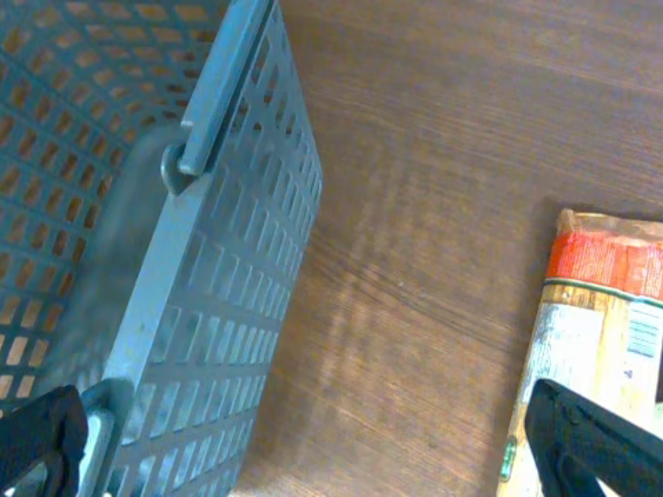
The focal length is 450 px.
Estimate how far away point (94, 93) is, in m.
0.413
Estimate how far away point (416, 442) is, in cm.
37.7
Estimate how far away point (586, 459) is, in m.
0.075
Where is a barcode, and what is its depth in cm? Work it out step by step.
Position in the image: (647, 318)
Opposite edges: (638, 353), (649, 306)
Size in pixels = sqrt((649 - 638)^2 + (353 - 306)^2) = 48 px
Actual size ≈ 3.6 cm
Depth = focal length * actual size / size in pixels = 450 * 3.6 / 48 = 33.8 cm
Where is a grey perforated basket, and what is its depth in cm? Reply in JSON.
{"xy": [94, 164], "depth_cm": 44.4}
